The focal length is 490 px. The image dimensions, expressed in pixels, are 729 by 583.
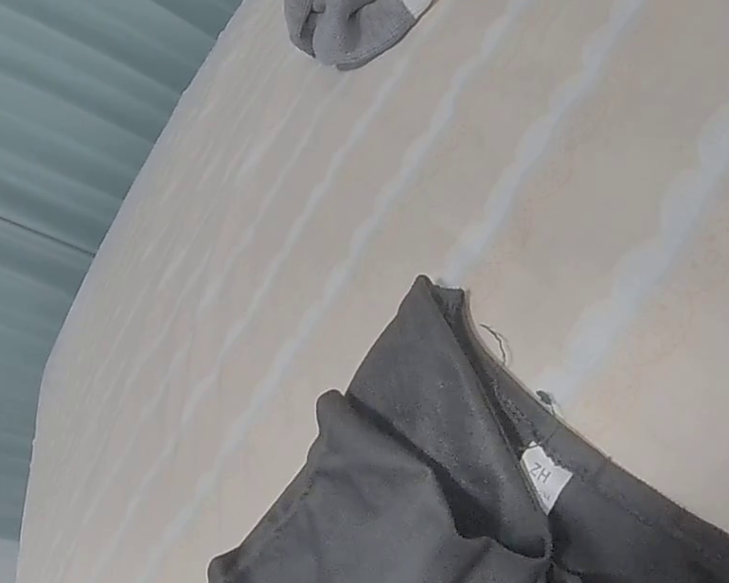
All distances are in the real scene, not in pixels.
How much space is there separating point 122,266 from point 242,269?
1.803 feet

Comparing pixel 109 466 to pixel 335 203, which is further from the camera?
pixel 109 466

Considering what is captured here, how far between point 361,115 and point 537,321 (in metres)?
0.22

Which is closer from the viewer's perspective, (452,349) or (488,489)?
(488,489)

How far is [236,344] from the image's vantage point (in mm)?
346

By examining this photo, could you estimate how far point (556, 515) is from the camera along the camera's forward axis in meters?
0.14

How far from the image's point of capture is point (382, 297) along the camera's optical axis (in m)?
0.25

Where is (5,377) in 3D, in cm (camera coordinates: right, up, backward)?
(-136.2, -28.6, -157.1)

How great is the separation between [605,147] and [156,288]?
1.701ft

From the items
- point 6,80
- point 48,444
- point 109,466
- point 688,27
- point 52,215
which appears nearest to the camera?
point 688,27

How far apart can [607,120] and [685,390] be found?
0.12 m

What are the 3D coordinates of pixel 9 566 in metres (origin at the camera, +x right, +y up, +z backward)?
(-1.716, -1.272, -1.781)

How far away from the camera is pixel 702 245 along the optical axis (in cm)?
14.1

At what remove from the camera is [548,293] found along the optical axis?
178mm

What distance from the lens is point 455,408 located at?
0.17 metres

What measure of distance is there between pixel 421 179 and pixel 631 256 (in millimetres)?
128

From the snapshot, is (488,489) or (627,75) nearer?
(488,489)

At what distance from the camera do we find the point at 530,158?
211 millimetres

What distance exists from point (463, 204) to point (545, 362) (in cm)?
9.3

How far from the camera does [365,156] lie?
0.32 meters

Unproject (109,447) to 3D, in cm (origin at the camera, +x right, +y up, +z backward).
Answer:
(-28.9, -17.0, -49.4)

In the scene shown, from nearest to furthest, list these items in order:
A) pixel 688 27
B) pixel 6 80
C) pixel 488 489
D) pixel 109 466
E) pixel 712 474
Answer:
pixel 712 474, pixel 488 489, pixel 688 27, pixel 109 466, pixel 6 80

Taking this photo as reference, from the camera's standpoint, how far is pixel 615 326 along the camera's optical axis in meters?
0.15
